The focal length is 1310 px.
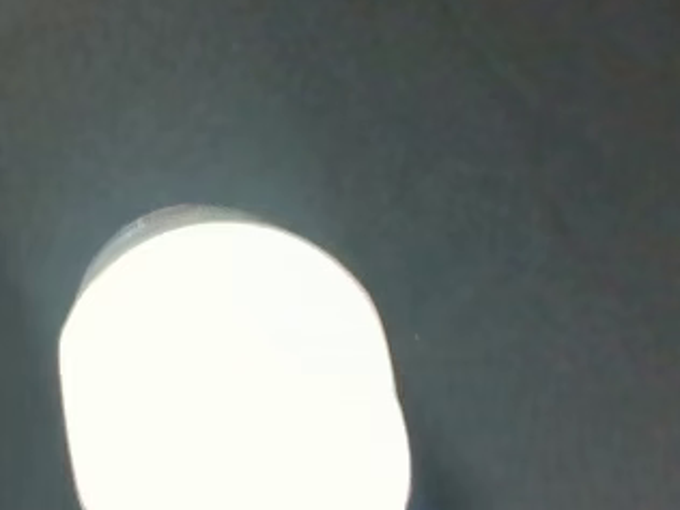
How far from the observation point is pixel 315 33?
31.3 centimetres

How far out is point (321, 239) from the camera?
0.316m

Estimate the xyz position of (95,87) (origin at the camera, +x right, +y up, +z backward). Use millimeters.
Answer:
(-57, 39, -304)

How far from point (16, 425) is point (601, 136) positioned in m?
0.157

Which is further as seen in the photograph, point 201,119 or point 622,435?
point 622,435

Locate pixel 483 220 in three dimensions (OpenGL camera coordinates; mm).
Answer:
(35, 8, -324)

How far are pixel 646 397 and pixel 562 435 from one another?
0.023 m

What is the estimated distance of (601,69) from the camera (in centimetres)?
32.7

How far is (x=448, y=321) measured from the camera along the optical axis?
1.062ft

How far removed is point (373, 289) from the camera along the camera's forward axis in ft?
1.049

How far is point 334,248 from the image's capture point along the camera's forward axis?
0.317 metres

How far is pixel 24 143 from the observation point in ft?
0.990

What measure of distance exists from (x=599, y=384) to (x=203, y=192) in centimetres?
11.0

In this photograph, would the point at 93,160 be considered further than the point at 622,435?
No

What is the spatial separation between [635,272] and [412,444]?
7.0 cm

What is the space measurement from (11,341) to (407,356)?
9.6cm

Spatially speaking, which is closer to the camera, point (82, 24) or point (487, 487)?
point (82, 24)

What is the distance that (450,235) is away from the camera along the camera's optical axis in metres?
0.322

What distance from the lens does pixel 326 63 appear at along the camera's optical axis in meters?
0.314

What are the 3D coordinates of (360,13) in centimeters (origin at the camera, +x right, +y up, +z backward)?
(0.5, 5.6, -31.5)

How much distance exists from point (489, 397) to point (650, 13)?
0.100 metres
